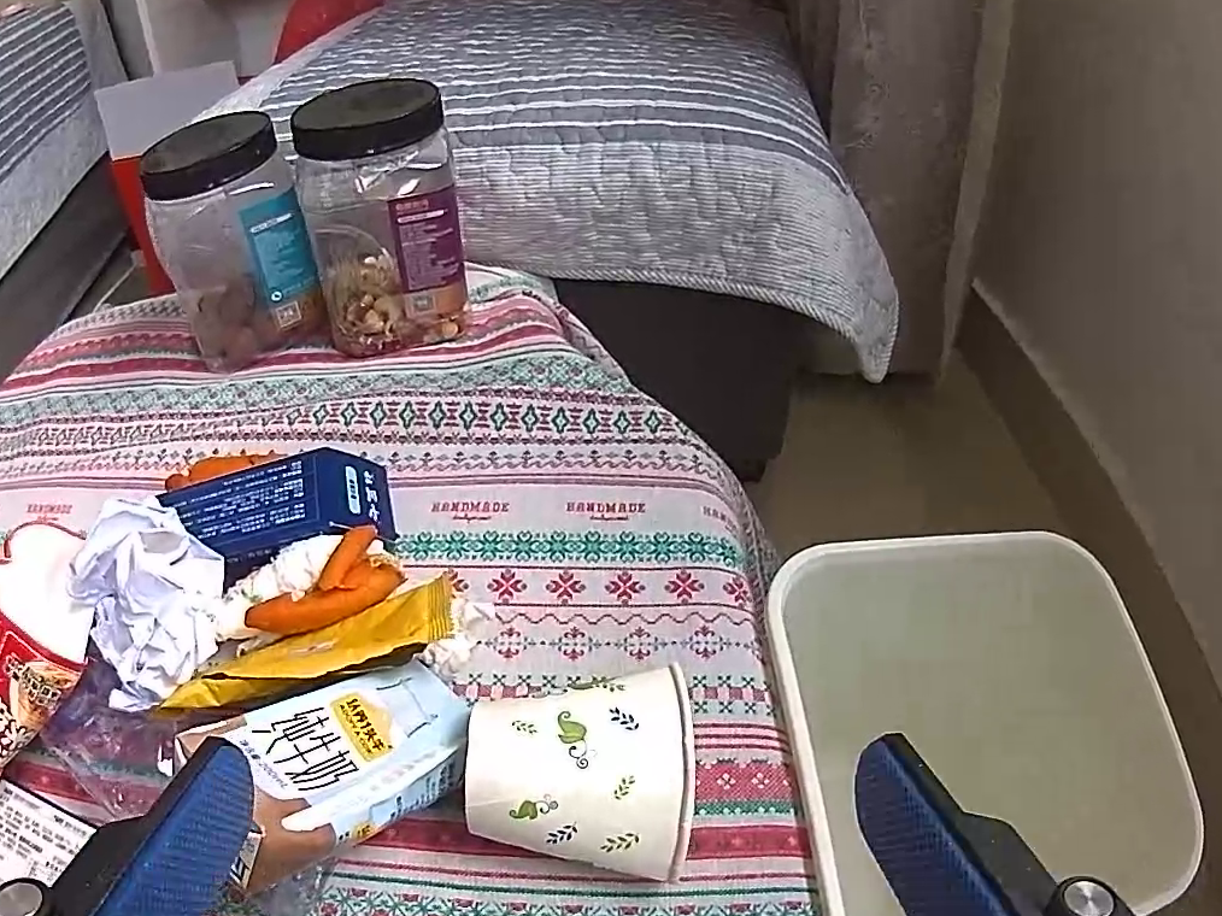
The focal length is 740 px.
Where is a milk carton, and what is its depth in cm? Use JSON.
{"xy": [340, 755], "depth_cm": 25.1}
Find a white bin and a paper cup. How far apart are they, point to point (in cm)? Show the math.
White bin: at (993, 717), depth ≈ 44.1 cm
Paper cup: at (582, 779), depth ≈ 25.0 cm
Difference in the image plane ≈ 29.5 cm
Depth difference = 44.1 − 25.0 = 19.1 cm
Straight-line distance = √(difference in the image plane² + depth difference²) = √(29.5² + 19.1²) = 35.1 cm
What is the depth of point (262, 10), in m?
1.04
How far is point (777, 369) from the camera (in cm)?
61.0
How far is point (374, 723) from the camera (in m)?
0.27
